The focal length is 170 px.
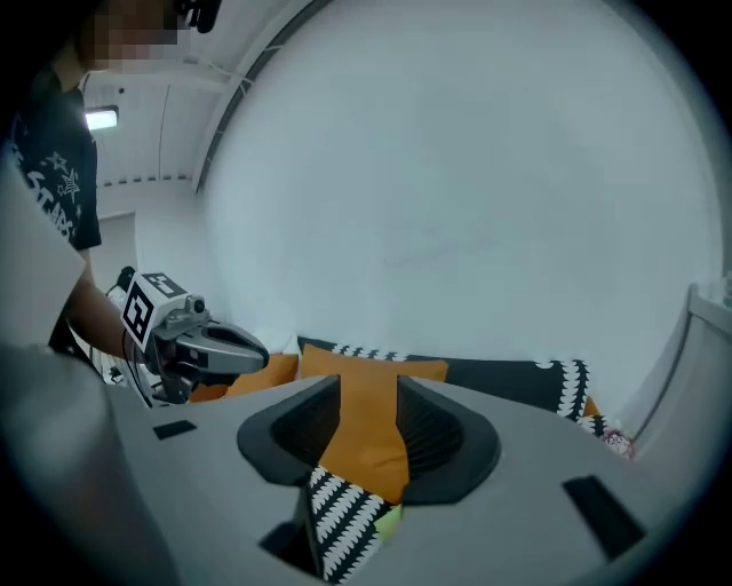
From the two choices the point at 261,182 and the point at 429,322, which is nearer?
the point at 429,322

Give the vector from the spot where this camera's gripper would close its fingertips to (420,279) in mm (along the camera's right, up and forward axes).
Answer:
(148, 84, 345)

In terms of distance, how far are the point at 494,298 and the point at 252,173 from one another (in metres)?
1.358

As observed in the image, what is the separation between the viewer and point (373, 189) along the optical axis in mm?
460

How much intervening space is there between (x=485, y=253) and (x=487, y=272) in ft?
0.148

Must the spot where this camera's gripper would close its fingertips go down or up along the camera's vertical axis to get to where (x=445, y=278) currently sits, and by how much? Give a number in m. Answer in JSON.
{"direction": "up", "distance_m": 0.085}

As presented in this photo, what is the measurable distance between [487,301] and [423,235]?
22.8 cm

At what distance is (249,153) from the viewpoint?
2.699ft

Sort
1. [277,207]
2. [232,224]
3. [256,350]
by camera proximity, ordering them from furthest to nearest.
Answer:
[232,224]
[277,207]
[256,350]

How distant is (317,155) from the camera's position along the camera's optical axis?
1.766ft

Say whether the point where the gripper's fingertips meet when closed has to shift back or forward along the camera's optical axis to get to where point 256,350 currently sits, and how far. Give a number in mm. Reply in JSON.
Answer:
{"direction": "forward", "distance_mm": 64}

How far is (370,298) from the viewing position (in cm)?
55.8

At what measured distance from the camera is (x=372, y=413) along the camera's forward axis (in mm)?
388

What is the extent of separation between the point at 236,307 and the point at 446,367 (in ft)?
5.185

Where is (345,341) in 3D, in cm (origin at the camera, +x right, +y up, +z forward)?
(-8.6, -19.8, 66.1)

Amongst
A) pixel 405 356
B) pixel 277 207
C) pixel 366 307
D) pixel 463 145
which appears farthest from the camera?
pixel 277 207

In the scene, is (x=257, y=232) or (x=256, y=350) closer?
(x=256, y=350)

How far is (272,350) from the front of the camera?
0.760 m

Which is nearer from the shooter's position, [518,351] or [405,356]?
[518,351]

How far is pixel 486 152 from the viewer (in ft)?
0.915

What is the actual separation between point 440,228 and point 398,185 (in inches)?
6.46

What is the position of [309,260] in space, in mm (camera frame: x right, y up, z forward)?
(-240, 128, 681)

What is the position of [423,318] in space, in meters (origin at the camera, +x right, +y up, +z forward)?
(0.158, -0.077, 0.469)

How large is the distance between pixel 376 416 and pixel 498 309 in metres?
0.395

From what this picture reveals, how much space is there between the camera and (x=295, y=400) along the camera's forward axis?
6.7 cm

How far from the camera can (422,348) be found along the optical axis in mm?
489

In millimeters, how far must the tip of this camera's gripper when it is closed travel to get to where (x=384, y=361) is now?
367
